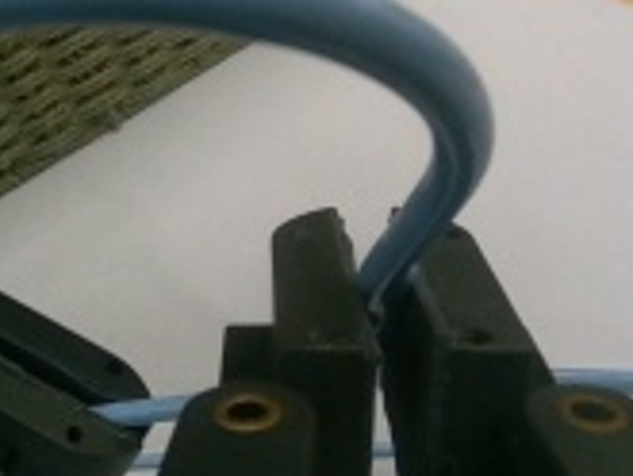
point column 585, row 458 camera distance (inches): 2.6
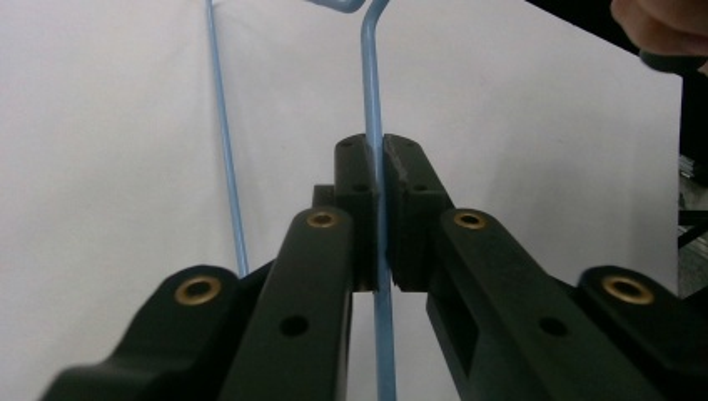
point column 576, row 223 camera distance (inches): 9.5
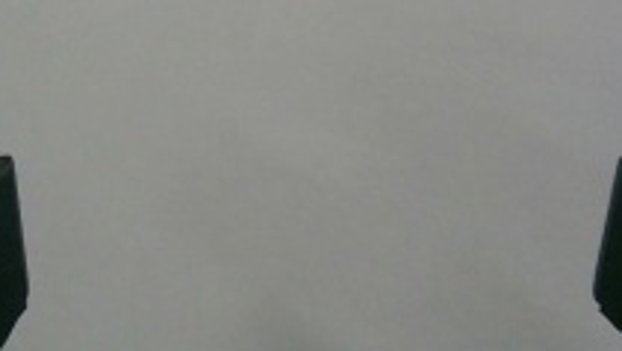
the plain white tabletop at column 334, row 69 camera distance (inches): 9.4
